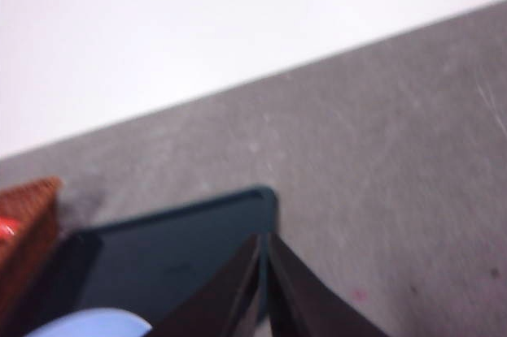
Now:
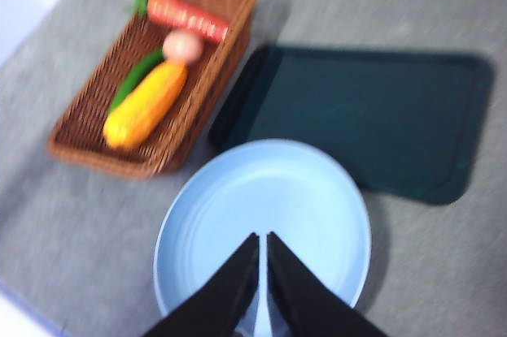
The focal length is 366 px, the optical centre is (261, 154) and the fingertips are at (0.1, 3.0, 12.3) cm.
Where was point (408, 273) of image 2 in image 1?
out of view
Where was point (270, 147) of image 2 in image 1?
[80, 322]
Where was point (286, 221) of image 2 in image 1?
out of view
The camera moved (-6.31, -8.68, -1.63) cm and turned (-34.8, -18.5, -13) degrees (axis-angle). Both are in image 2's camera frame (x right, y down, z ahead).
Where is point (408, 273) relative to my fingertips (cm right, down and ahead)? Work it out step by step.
In image 1: out of view, so can't triangulate
Depth by eye ≈ 28.4 cm
Right of the camera = (x − centre x) × depth ÷ focal length = (408 − 261) × 28.4 ÷ 366 = 11.4 cm
Down from the camera = (y − centre y) × depth ÷ focal length = (273 − 154) × 28.4 ÷ 366 = 9.2 cm
Offset = (right, down, depth) − fingertips = (11.4, 9.2, 28.4) − (0.1, 3.0, 12.3) = (11.3, 6.2, 16.1) cm
Between the fingers? no
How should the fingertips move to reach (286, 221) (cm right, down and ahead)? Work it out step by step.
In image 1: out of view, so can't triangulate
Depth by eye ≈ 34.3 cm
Right of the camera = (x − centre x) × depth ÷ focal length = (286 − 261) × 34.3 ÷ 366 = 2.3 cm
Down from the camera = (y − centre y) × depth ÷ focal length = (221 − 154) × 34.3 ÷ 366 = 6.3 cm
Offset = (right, down, depth) − fingertips = (2.3, 6.3, 34.3) − (0.1, 3.0, 12.3) = (2.2, 3.3, 22.0) cm
Between the fingers? no
